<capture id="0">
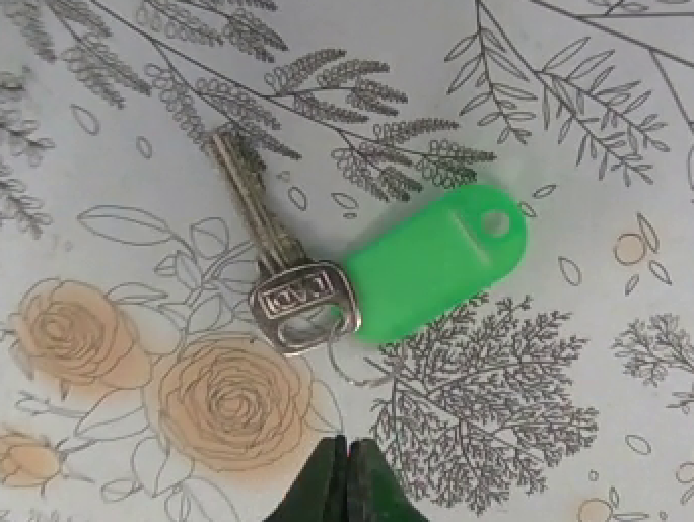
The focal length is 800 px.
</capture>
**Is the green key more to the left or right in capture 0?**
Right.

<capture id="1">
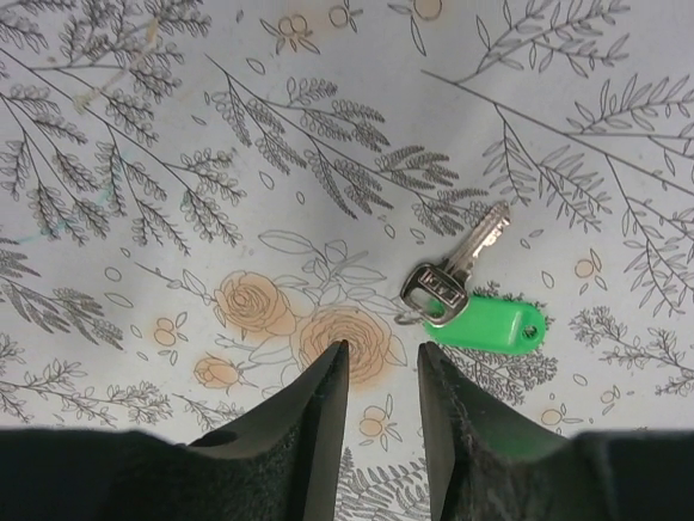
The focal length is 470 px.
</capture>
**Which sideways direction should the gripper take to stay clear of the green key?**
Left.

